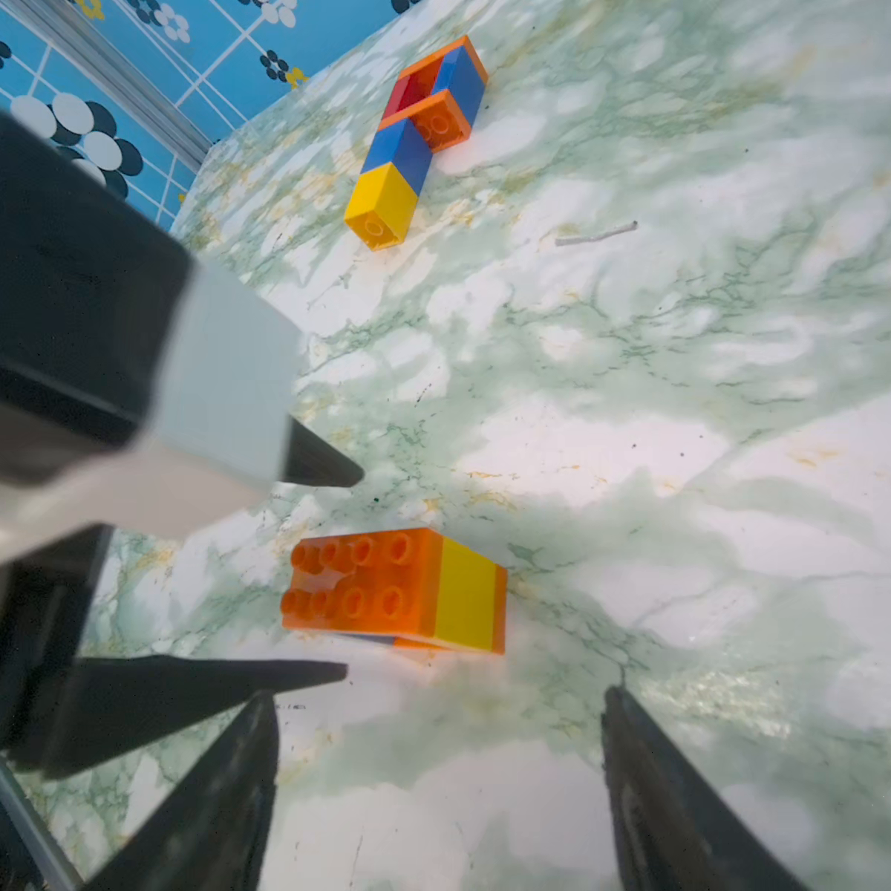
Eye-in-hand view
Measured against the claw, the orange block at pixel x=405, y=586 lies left.
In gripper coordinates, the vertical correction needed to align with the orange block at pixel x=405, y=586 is 2.3cm down.
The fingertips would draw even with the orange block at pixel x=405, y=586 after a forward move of 6.1cm.
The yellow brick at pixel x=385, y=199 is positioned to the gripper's left.
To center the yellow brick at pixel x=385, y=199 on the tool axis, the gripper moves 3.4cm left and 7.2cm up.
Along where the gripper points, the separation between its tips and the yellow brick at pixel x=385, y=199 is 30.4cm.
